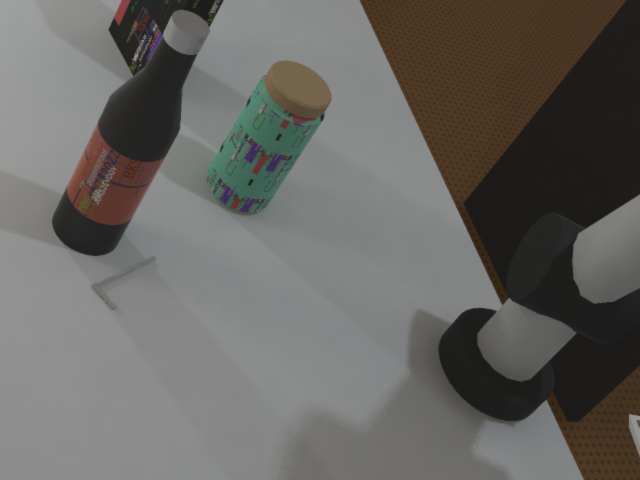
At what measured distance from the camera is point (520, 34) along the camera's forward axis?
150.23 inches

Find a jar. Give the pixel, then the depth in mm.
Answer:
[268, 136], 1022 mm

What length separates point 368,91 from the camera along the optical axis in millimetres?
1348

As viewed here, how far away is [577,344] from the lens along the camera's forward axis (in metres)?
2.561

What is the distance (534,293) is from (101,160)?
1.244ft

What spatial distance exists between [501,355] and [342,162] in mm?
297

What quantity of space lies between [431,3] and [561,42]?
0.554 meters

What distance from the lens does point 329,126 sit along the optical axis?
126.0 centimetres

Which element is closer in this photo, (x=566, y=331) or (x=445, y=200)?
(x=566, y=331)

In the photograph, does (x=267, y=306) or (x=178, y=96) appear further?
(x=267, y=306)

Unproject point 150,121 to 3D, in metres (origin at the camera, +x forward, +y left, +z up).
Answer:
(0.868, 0.129, 0.090)

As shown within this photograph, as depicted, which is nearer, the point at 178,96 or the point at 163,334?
the point at 178,96

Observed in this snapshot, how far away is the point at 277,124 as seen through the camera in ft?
3.322

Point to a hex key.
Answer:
(117,276)

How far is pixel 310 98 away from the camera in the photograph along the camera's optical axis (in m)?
1.011

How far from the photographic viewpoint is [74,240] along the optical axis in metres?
0.948

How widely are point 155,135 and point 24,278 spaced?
0.159 meters

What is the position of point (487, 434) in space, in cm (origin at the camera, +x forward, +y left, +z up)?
(104.5, -15.4, -17.8)

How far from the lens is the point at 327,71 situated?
4.378ft
